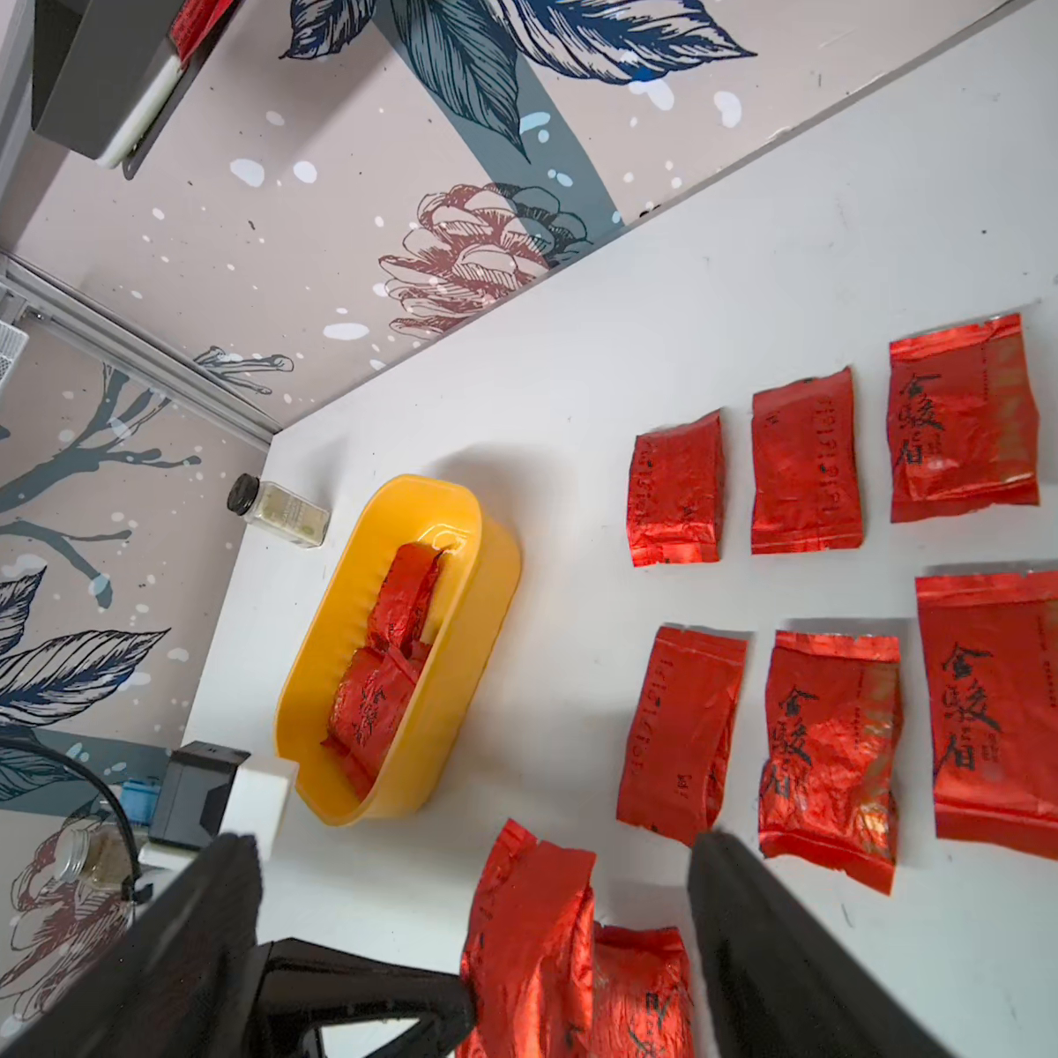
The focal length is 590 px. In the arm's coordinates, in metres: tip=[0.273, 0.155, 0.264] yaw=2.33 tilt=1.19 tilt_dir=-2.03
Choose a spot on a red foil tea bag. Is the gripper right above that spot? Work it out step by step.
Red foil tea bag: at (1026, 795)
Where the gripper would land: (854, 923)
Gap right in the image ≈ 0.075 m
Gap up in the image ≈ 0.037 m
Image right, in the arm's axes = (cos(yaw), sin(yaw)) = (cos(2.33), sin(2.33)) = (-0.688, 0.725)
Image up, in the arm's axes = (-sin(yaw), cos(yaw)) = (-0.725, -0.688)
Move = gap right × image right + gap up × image up = 0.075 × (-0.688, 0.725) + 0.037 × (-0.725, -0.688) = (-0.078, 0.029) m
Target = tip + move = (0.273, 0.155) + (-0.078, 0.029) = (0.195, 0.184) m
Length of the move = √((-0.078)² + 0.029²) = 0.083 m
Lined up (within 0.02 m)? 0.083 ≥ 0.02, so no
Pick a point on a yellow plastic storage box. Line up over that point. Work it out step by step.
Yellow plastic storage box: at (421, 509)
Where the gripper would land: (854, 923)
Gap right in the image ≈ -0.237 m
Gap up in the image ≈ 0.286 m
Image right, in the arm's axes = (cos(yaw), sin(yaw)) = (cos(2.33), sin(2.33)) = (-0.688, 0.725)
Image up, in the arm's axes = (-sin(yaw), cos(yaw)) = (-0.725, -0.688)
Move = gap right × image right + gap up × image up = -0.237 × (-0.688, 0.725) + 0.286 × (-0.725, -0.688) = (-0.044, -0.369) m
Target = tip + move = (0.273, 0.155) + (-0.044, -0.369) = (0.229, -0.214) m
Length of the move = √((-0.044)² + (-0.369)²) = 0.372 m
Lined up before moving (within 0.02 m)? 0.372 ≥ 0.02, so no
